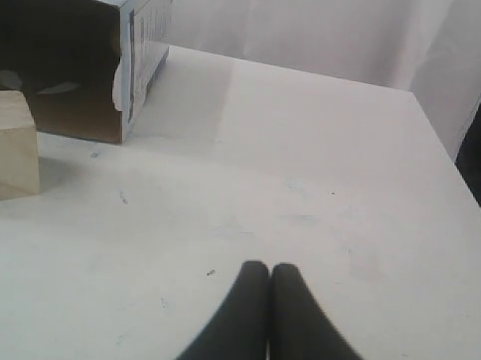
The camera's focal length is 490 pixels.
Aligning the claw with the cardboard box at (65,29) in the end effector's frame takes 16 centimetres to the left and 4 centimetres up.
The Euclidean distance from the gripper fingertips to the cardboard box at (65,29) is 36 centimetres.
